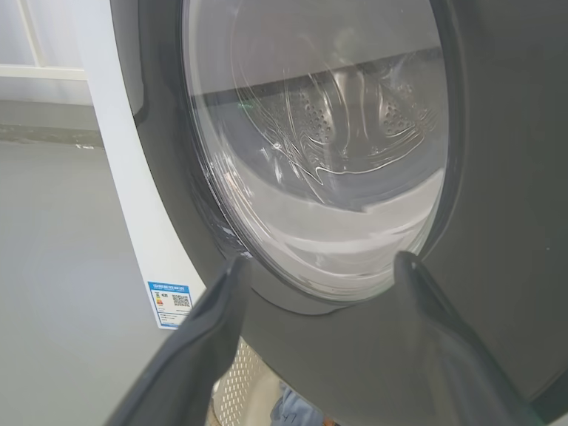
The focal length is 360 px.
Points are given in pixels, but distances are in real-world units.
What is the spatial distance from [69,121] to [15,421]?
3.470 feet

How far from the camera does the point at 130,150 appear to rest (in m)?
0.463

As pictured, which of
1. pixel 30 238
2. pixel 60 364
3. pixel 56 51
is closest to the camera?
pixel 60 364

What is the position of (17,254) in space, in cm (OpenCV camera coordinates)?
(-57.7, 8.9, 85.8)

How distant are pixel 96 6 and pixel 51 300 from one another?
57.7 centimetres

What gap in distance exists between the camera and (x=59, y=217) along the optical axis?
975mm

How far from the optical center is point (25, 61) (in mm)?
1259

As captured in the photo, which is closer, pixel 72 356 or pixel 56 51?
pixel 72 356

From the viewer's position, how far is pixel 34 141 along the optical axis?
1358 millimetres

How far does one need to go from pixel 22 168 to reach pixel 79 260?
0.580m

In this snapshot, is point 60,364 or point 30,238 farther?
point 30,238

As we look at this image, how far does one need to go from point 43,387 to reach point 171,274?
258 millimetres

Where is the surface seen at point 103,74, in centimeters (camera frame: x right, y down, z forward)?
(-19.7, -15.2, 41.7)

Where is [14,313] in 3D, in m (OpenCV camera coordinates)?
(-0.485, 0.181, 0.715)

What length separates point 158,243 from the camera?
541mm

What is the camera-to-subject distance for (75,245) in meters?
0.880

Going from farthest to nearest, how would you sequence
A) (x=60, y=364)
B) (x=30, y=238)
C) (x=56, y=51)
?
(x=56, y=51), (x=30, y=238), (x=60, y=364)

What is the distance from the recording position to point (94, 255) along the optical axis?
85.1 cm

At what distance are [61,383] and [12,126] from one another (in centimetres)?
105.9

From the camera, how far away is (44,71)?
4.164ft

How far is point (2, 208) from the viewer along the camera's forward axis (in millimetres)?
1015

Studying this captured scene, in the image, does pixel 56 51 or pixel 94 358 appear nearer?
pixel 94 358

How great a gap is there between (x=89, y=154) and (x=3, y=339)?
763mm
